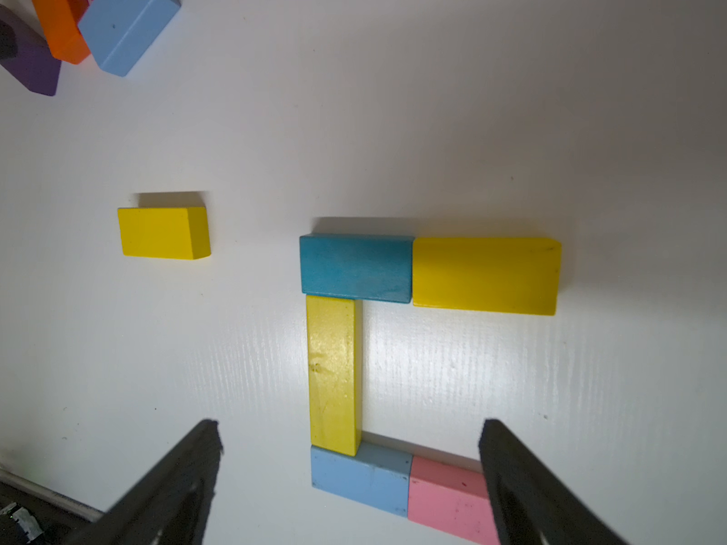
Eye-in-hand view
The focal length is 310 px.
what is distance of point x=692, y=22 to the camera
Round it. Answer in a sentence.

Seen from the camera, point x=692, y=22 lies at a depth of 5 inches.

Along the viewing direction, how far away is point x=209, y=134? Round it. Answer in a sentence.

From the viewpoint of this photo, point x=209, y=134 is 7 inches away.

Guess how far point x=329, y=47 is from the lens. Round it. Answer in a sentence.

The z-distance from the camera to point x=329, y=47 is 6 inches.

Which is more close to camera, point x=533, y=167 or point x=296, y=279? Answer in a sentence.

Depth-wise, of point x=533, y=167 and point x=296, y=279, the nearer is point x=533, y=167.

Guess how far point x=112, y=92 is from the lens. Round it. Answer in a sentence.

The depth of point x=112, y=92 is 7 inches.

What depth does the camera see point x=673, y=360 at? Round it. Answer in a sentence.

Relative to the camera, point x=673, y=360 sits at a depth of 6 inches.

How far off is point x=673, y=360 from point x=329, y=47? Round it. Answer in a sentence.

Point x=673, y=360 lies at a distance from point x=329, y=47 of about 8 inches.

